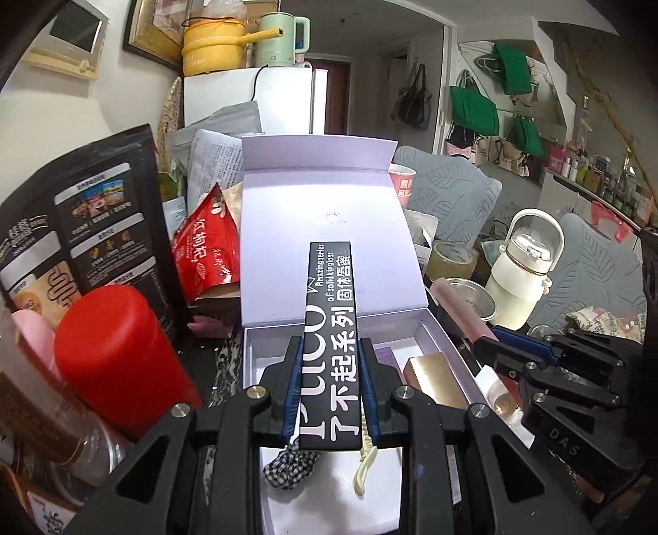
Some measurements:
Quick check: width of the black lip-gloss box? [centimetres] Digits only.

2.4

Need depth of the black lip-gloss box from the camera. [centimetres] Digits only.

11.4

